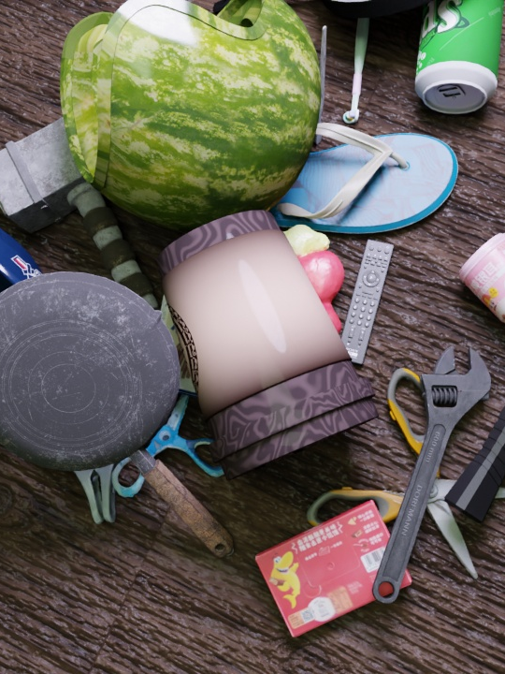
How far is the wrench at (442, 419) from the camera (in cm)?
85.9
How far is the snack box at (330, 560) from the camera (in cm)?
86.2
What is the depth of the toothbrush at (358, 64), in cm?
99.9
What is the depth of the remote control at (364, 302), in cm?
93.5
